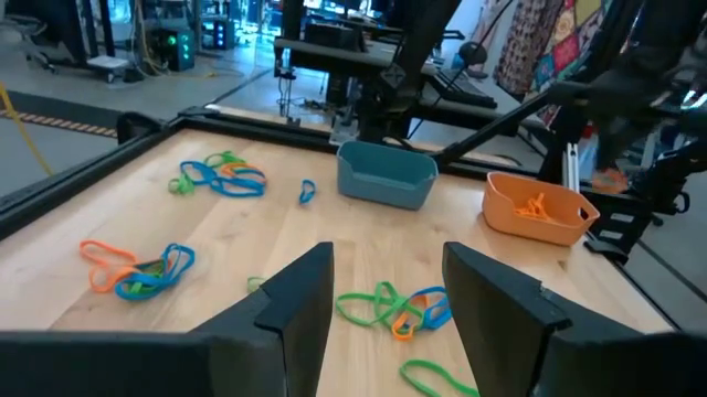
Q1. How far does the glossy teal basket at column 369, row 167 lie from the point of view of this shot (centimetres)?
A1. ~61.1 cm

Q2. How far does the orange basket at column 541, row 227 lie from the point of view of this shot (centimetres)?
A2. ~51.5 cm

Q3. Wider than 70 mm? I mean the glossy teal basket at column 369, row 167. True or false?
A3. true

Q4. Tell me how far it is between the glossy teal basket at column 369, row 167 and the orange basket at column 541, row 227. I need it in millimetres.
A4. ~281 mm

